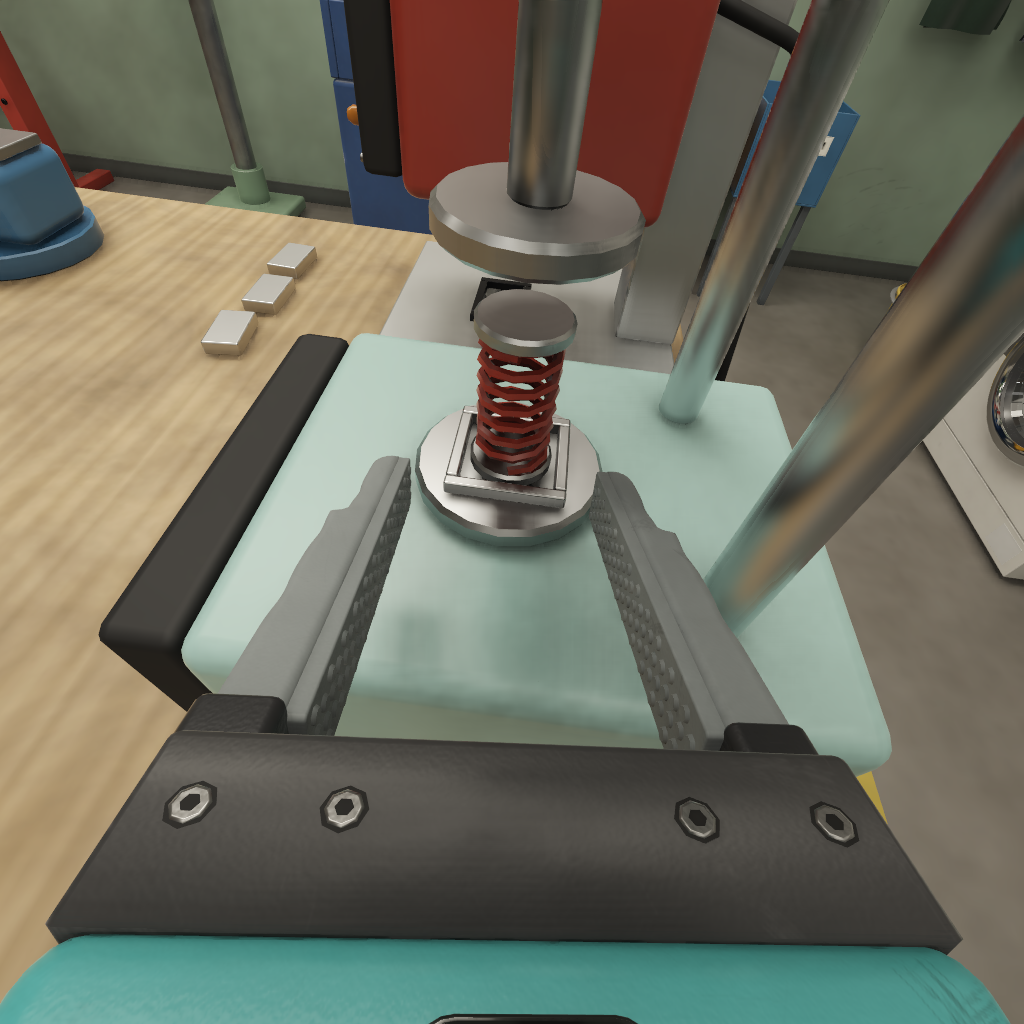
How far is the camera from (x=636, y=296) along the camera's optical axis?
0.489m

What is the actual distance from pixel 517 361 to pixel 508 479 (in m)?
0.053

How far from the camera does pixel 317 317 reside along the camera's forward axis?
55.8 cm

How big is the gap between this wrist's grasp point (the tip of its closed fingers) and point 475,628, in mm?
50

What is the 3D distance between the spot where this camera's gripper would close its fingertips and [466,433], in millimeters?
57

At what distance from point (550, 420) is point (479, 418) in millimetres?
28

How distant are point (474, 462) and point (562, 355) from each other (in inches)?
2.24

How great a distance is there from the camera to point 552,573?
19.5 centimetres

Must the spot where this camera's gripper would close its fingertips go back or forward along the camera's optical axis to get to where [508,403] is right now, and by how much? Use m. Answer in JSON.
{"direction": "forward", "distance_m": 0.042}

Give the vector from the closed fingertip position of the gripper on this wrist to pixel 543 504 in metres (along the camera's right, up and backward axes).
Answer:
(0.015, -0.005, -0.033)

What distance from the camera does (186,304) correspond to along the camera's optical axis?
55.4 centimetres

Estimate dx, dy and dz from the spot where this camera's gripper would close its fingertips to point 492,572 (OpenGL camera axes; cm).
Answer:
(-0.4, -3.1, -2.5)

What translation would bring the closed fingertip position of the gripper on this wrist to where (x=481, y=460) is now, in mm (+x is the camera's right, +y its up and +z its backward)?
(-9, 13, -39)

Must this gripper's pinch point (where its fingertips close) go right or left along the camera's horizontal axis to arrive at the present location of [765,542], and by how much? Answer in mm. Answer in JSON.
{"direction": "right", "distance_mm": 71}

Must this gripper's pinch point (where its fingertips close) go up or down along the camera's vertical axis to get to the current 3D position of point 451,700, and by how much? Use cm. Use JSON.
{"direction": "down", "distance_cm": 6.9}

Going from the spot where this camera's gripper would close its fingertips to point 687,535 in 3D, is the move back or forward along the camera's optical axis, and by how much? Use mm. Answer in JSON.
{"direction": "forward", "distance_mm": 44}

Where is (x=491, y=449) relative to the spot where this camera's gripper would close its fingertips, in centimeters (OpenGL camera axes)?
(-0.5, 1.6, -3.2)

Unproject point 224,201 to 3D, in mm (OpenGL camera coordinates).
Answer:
(-1383, 1493, -2477)

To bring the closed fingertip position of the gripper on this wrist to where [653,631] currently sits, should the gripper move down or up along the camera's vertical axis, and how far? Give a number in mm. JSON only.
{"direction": "down", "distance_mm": 32}

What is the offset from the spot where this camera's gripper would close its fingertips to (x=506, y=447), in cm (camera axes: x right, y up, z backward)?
(0.1, 1.9, -4.5)
